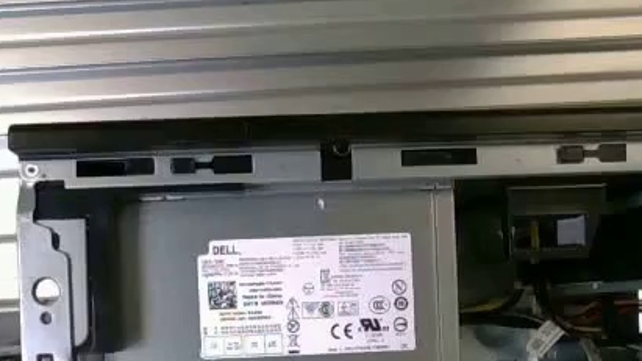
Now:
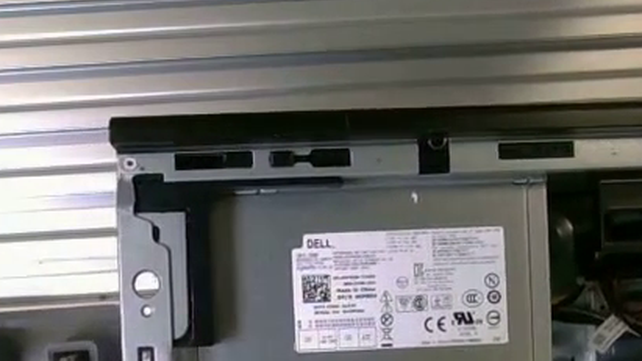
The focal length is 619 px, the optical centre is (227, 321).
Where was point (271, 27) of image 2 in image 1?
[213, 31]
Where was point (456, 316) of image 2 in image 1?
[363, 323]
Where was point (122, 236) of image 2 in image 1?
[21, 243]
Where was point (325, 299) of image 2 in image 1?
[231, 305]
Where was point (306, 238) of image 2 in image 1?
[212, 244]
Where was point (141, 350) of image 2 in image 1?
[40, 357]
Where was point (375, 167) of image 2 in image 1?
[278, 174]
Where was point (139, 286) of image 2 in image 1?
[39, 294]
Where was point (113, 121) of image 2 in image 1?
[13, 127]
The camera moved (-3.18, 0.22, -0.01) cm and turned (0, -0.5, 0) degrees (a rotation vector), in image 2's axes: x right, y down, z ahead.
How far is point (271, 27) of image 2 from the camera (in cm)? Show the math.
Match in image 1: (213, 31)
Lens distortion: small
Without the rotation = (213, 31) rotated by (0, 0.5, 0) degrees = (218, 31)
Disparity in x = 218 − 271 = -53 px
Pixels from centre = 218 − 227 = -9 px
Depth = (focal length × move right − pixels from centre × move ahead) / disparity = (619 × (-3.18) − (-9) × (-0.01)) / (-53) = (-1968.42 − 0.09) / (-53) = -1968.51 / (-53) = 37.1 cm
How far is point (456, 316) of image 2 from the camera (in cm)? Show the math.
Match in image 1: (363, 323)
Lens distortion: small
Without the rotation = (363, 323) rotated by (0, 0.5, 0) degrees = (369, 323)
Disparity in x = 369 − 456 = -87 px
Pixels from centre = 369 − 227 = 142 px
Depth = (focal length × move right − pixels from centre × move ahead) / disparity = (619 × (-3.18) − 142 × (-0.01)) / (-87) = (-1968.42 − (-1.42)) / (-87) = -1967 / (-87) = 22.6 cm
